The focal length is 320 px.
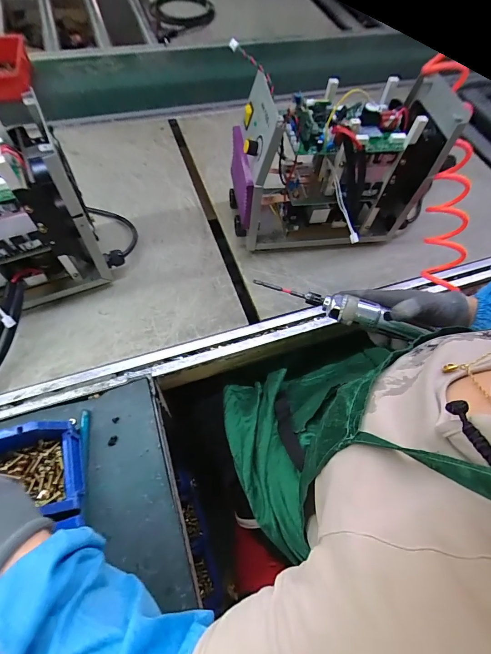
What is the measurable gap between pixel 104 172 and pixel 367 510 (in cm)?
74.7

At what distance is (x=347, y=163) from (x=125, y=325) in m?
0.422

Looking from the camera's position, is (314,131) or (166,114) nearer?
(314,131)

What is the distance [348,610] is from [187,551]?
289 millimetres

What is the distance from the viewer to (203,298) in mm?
554

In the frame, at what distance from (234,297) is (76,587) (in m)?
0.416

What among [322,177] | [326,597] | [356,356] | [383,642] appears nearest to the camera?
[383,642]

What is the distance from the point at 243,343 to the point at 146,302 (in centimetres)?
17.8

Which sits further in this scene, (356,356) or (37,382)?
(356,356)

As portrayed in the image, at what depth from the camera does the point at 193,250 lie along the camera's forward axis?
23.47 inches

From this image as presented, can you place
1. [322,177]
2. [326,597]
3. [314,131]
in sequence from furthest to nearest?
[322,177] → [314,131] → [326,597]

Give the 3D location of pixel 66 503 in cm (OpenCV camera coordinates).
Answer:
(-19.4, 19.1, 34.4)

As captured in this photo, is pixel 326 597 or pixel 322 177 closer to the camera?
pixel 326 597

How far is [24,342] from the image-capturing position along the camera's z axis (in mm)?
495

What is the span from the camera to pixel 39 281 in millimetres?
510

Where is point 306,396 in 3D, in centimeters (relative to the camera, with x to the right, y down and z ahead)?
(10.9, 12.5, 57.4)

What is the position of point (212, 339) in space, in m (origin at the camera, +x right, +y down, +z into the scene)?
(-0.054, 0.020, 0.519)

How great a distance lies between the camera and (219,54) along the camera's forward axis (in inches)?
32.63

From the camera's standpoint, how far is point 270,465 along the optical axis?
0.444 metres

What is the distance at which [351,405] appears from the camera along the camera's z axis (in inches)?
10.71

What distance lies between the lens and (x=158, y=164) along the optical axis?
2.301 ft

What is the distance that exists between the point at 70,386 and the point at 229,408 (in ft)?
0.810

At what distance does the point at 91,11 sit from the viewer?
1.159 metres
